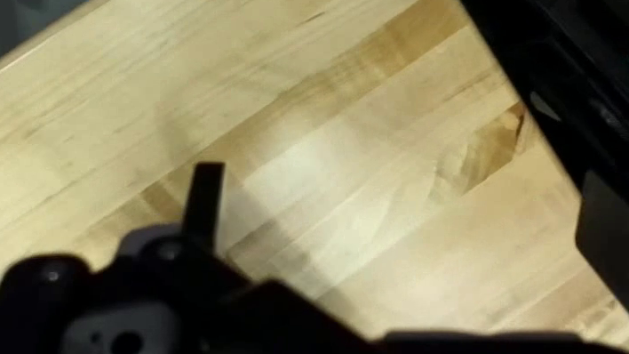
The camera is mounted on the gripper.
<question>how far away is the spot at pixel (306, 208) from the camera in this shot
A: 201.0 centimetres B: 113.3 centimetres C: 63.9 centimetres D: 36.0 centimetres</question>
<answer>D</answer>
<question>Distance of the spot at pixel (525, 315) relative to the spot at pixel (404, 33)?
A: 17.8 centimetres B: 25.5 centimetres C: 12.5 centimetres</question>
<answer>A</answer>
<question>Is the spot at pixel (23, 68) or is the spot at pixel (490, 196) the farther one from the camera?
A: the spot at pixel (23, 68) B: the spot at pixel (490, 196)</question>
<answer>B</answer>
